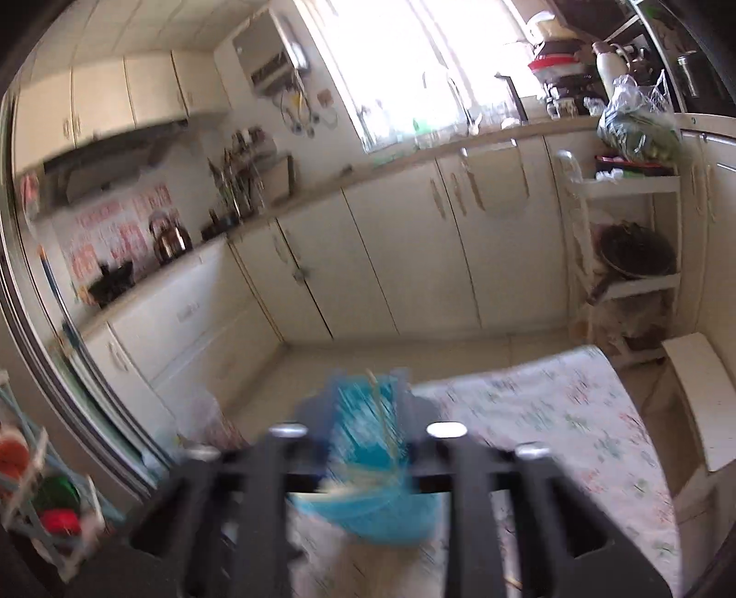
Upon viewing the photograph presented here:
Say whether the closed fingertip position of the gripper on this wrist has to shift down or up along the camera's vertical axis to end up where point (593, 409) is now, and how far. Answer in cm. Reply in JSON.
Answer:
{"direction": "down", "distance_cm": 9.8}

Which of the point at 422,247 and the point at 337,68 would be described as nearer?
the point at 422,247

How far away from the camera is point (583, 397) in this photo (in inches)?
11.50

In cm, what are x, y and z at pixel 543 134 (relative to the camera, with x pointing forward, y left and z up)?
(63.9, -55.2, 54.8)

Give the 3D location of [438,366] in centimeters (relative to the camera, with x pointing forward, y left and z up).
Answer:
(110.5, -27.9, -23.8)

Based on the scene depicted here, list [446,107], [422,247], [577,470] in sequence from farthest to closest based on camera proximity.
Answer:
1. [446,107]
2. [422,247]
3. [577,470]

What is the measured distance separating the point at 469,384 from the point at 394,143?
4.559 ft

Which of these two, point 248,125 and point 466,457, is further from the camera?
point 248,125

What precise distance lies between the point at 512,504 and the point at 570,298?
3.611 ft

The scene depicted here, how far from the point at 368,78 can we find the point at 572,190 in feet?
4.314

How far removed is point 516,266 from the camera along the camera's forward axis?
921mm

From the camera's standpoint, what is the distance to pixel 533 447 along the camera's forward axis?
0.205ft

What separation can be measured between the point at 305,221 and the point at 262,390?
0.896 meters

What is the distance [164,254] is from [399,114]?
149.0cm

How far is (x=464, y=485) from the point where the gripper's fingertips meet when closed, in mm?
78

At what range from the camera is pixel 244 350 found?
4.575 ft

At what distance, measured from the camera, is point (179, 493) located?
46 millimetres

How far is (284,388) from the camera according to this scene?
4.407 ft

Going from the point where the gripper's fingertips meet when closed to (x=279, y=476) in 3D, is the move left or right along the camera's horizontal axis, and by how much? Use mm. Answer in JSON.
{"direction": "left", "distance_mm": 23}

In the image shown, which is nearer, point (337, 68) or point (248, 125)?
point (337, 68)

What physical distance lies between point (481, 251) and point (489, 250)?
0.095ft

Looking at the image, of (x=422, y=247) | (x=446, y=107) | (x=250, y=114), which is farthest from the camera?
(x=250, y=114)

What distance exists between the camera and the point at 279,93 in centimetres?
129.7

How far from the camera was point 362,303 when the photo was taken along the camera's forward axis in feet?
4.203

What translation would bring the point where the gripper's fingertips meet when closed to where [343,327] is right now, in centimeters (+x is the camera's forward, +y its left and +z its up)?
(128.2, 12.9, -6.3)

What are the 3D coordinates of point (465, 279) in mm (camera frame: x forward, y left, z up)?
(1032, -368, 108)

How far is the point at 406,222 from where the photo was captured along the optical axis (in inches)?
39.33
